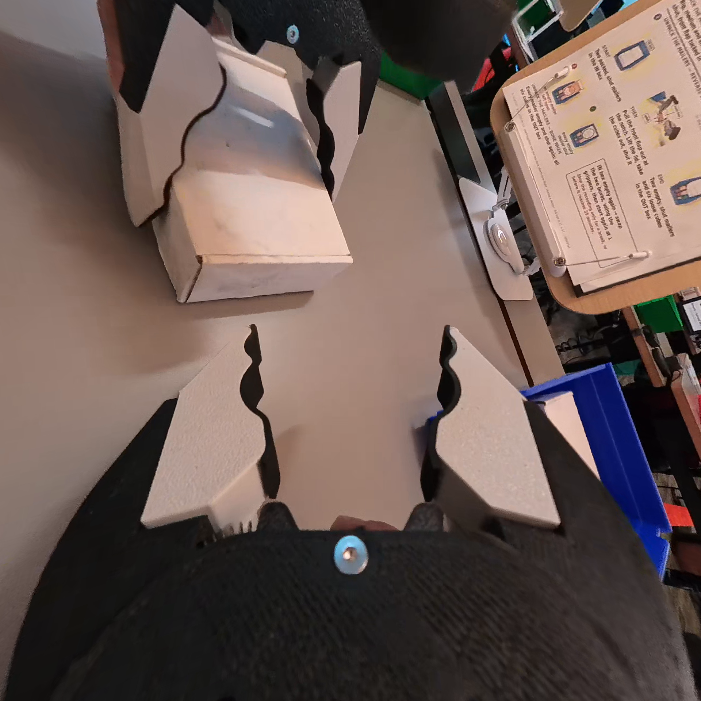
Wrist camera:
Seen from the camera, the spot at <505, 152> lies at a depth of 402 millimetres.
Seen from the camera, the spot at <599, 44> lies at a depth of 361 millimetres.
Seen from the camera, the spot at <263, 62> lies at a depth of 209 millimetres.
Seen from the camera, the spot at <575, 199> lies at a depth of 371 millimetres.
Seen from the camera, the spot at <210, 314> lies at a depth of 197 millimetres.
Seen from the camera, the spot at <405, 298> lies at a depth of 330 millimetres.
